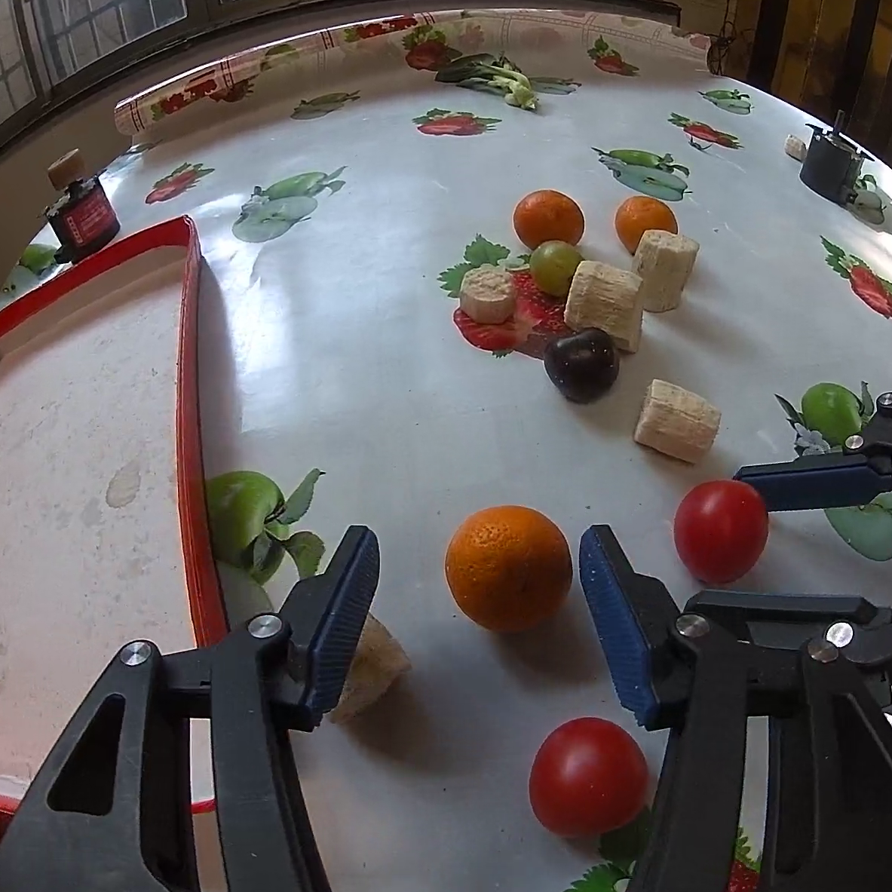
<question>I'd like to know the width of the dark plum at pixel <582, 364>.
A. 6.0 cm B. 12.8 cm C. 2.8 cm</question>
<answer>C</answer>
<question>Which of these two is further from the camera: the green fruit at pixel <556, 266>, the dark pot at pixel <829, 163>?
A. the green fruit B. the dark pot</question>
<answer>B</answer>
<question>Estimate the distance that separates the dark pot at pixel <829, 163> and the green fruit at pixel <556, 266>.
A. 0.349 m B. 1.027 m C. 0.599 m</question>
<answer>A</answer>
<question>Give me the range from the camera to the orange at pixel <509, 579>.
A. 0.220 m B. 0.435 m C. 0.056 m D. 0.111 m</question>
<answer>D</answer>
